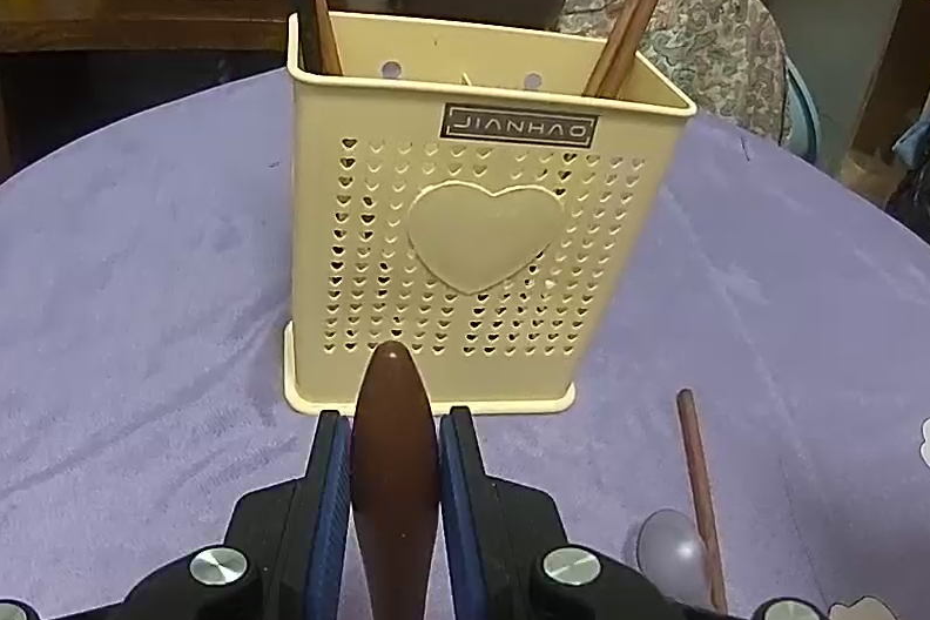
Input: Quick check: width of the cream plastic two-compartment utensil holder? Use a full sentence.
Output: From the image, the width of the cream plastic two-compartment utensil holder is estimated at 13 centimetres.
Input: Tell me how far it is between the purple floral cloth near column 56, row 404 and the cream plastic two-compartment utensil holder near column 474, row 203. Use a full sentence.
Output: As the crow flies, the purple floral cloth near column 56, row 404 to the cream plastic two-compartment utensil holder near column 474, row 203 is 20 centimetres.
